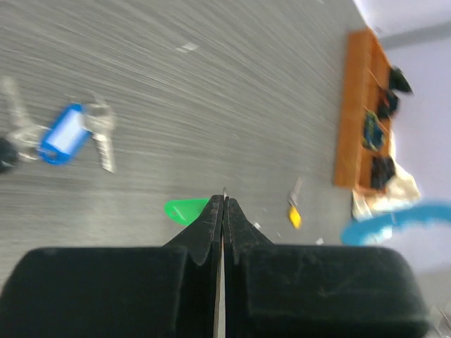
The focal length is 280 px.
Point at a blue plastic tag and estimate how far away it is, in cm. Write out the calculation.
Location: (61, 144)
Edge pixels: (47, 162), (83, 113)
Span in pixels = √((83 − 47)² + (162 − 113)²) = 61 px
Physical span ≈ 4.2 cm
Distance from the camera = focal length × physical span / span in pixels = 280 × 4.2 / 61 = 19.3 cm
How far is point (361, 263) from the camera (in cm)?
3.3
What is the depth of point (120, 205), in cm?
23.1
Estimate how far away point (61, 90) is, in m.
0.19
